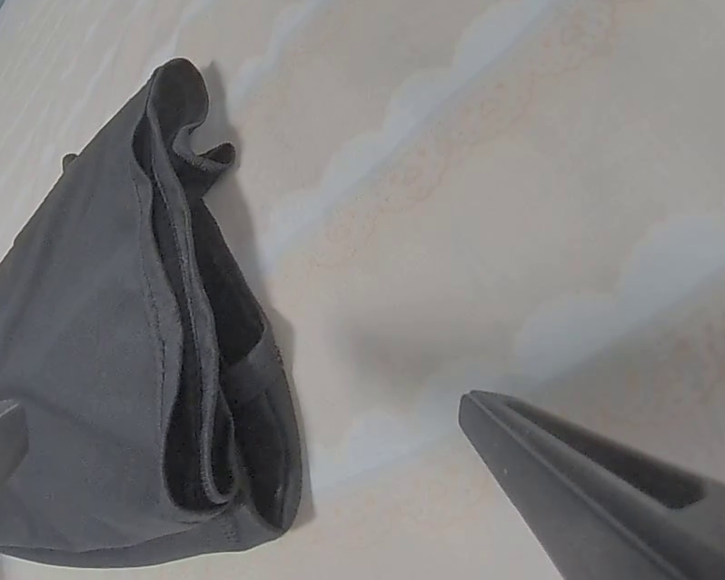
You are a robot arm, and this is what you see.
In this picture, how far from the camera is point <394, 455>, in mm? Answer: 130
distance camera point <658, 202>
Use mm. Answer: 100
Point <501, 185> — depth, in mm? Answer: 121
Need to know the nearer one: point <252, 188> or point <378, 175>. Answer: point <378, 175>
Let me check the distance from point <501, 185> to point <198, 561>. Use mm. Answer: 164
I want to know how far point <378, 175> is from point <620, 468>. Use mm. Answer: 100
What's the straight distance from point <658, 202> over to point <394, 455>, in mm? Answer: 88
